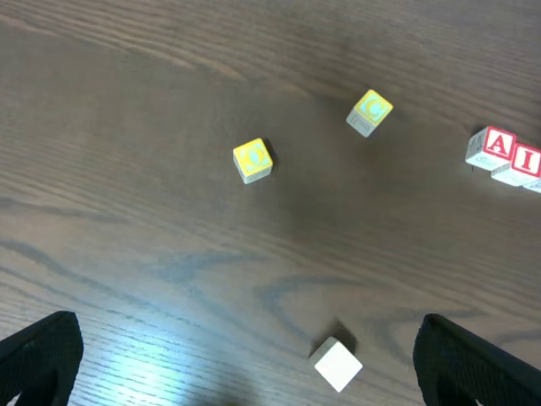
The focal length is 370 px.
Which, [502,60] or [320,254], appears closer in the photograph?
[320,254]

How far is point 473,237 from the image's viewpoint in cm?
38.2

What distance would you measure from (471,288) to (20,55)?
53.3 centimetres

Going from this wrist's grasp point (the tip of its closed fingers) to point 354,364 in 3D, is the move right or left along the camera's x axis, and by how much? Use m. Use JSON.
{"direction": "right", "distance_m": 0.079}

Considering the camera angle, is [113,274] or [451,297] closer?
[113,274]

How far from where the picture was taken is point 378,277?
0.365 meters

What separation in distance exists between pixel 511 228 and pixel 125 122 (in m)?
0.413

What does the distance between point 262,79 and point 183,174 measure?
136 millimetres

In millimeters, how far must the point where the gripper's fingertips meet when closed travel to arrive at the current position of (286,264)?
267

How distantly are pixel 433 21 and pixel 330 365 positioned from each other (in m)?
0.393

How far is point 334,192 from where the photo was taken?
380 millimetres

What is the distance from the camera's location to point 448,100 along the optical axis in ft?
1.354

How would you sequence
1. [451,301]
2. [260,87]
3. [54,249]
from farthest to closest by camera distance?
[260,87] > [451,301] > [54,249]

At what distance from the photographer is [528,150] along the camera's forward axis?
37.3cm

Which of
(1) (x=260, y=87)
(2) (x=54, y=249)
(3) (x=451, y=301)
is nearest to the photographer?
(2) (x=54, y=249)

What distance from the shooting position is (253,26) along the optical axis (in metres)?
0.414

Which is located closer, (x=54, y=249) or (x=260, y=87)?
(x=54, y=249)

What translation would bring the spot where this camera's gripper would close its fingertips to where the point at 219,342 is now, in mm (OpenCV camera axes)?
(-41, 96, 243)

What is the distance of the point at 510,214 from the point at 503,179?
0.120 feet

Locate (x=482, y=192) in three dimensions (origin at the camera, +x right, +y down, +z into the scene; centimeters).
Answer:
(21.9, -1.1, 39.3)

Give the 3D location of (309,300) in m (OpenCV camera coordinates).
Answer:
(0.036, 0.093, 0.354)

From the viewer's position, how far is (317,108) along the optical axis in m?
0.398

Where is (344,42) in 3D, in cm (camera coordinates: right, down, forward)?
(8.2, -18.1, 41.8)

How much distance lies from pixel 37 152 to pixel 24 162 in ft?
0.055

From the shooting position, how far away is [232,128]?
38.5cm

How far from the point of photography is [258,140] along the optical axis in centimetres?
35.2

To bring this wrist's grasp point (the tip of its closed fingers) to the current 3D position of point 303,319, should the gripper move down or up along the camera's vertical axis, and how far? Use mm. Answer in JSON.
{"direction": "down", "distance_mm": 77}
